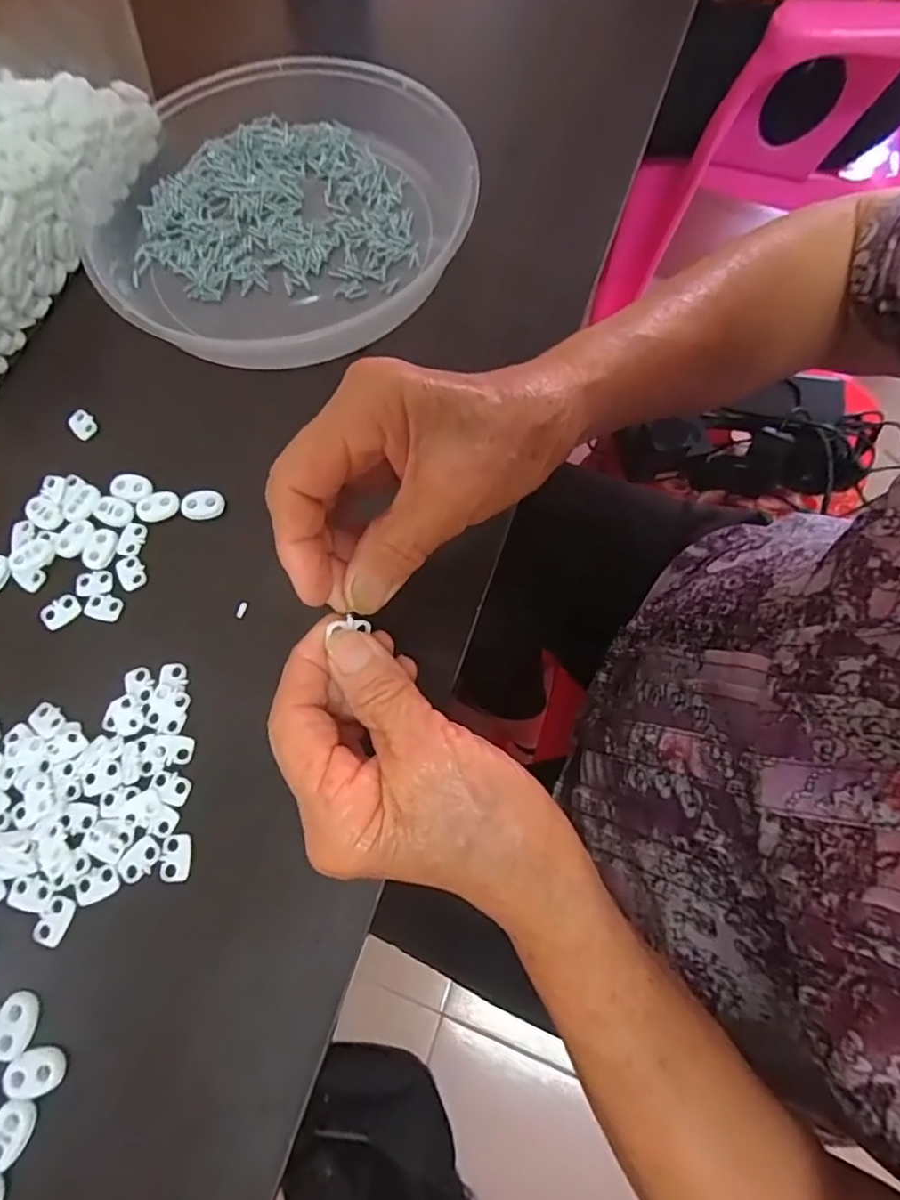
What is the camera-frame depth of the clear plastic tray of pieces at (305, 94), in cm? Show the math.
Edge pixels: (93, 234), (467, 232)
Physical size across the line of sight ≈ 23.6 cm
Apparent size = √((467 - 93)² + (234 - 232)²) = 374 px
Focal length ≈ 600 px
Distance = focal length × physical size / apparent size = 600 × 23.6 / 374 = 37.9 cm
